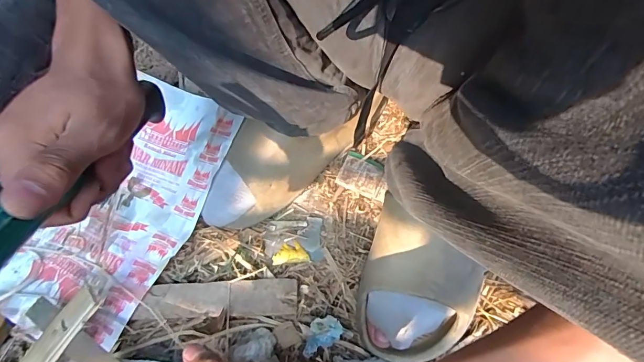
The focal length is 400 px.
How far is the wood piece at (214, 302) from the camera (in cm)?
39.4
